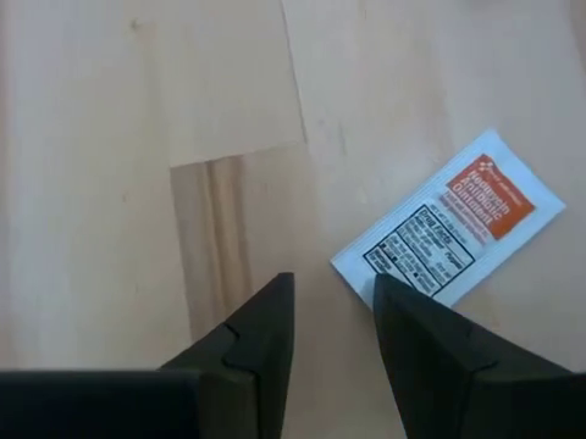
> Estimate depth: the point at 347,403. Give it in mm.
115 millimetres
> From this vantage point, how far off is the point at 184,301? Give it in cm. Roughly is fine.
12 centimetres
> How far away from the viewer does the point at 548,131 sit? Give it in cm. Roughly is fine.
12 centimetres
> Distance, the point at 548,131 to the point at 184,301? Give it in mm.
125 millimetres
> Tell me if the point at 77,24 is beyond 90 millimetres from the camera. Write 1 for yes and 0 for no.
1
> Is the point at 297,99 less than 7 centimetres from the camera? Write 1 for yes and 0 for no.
0
